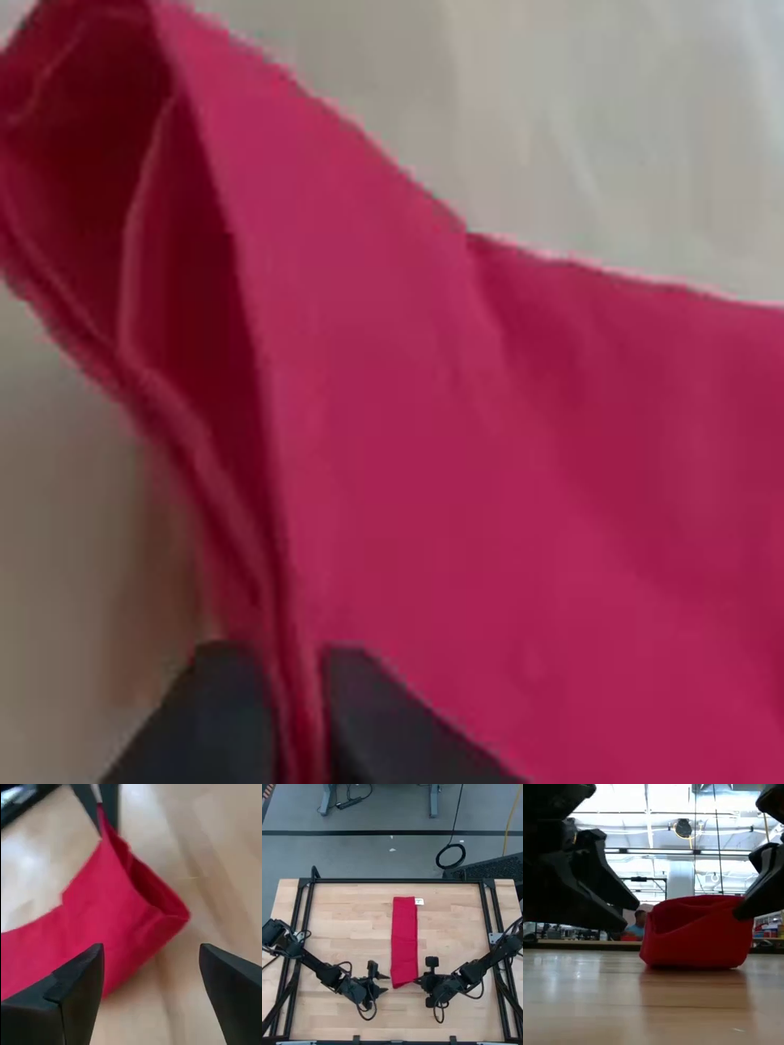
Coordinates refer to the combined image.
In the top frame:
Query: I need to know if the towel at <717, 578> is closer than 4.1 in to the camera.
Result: no
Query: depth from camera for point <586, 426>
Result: 201 mm
